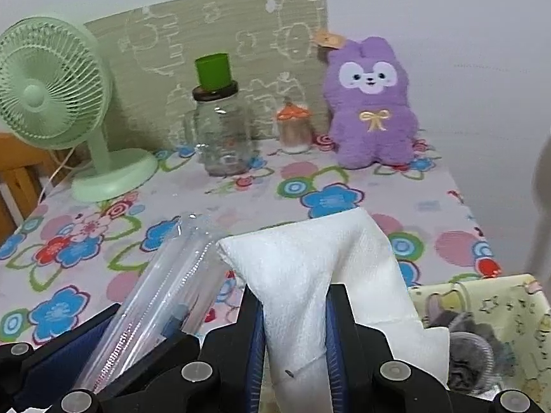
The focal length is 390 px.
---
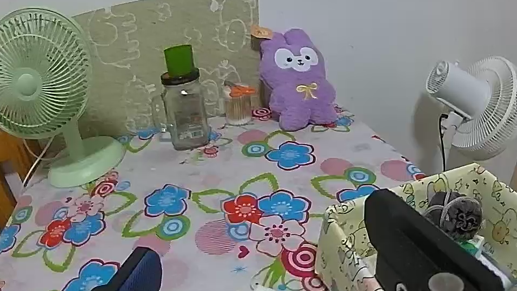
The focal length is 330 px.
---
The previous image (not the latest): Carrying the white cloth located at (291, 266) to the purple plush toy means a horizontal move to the right in the frame.
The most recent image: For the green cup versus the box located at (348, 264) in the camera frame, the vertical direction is up.
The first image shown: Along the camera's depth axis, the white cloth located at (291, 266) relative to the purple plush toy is closer.
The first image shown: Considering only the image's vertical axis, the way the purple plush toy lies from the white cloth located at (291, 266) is up.
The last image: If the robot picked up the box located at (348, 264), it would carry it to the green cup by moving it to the left in the frame.
